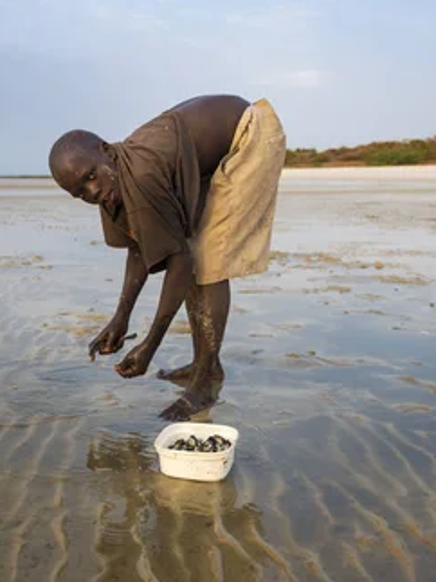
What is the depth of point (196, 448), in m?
3.014
